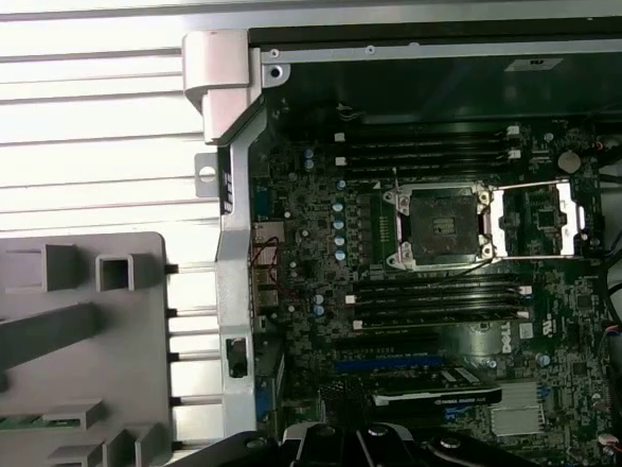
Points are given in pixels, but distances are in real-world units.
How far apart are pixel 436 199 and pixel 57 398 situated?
1.233ft

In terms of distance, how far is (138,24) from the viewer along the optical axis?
39.1 cm

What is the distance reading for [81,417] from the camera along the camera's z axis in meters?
0.346

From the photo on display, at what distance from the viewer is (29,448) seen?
368 mm

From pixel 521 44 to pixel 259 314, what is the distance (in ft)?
0.846

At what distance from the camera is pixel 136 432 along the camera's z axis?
0.362 m

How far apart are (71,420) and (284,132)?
30.2 cm

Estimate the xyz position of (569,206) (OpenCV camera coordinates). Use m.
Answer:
(0.200, -0.021, 0.320)

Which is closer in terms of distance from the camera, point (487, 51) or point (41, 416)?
point (487, 51)

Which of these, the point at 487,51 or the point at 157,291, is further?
the point at 157,291

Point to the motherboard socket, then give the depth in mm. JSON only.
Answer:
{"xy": [443, 226], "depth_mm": 362}

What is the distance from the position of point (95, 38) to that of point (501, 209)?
397 millimetres

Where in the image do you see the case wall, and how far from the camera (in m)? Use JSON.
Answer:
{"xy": [232, 245], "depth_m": 0.219}

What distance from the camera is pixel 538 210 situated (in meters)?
0.366

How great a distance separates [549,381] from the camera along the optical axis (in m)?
0.360

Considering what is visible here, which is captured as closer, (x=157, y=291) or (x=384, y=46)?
(x=384, y=46)

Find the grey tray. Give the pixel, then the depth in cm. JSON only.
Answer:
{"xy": [76, 330], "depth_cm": 34.7}

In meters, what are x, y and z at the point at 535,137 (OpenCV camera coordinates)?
(0.199, -0.085, 0.368)

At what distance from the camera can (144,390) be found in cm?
37.2

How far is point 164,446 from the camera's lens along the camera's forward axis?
369 millimetres
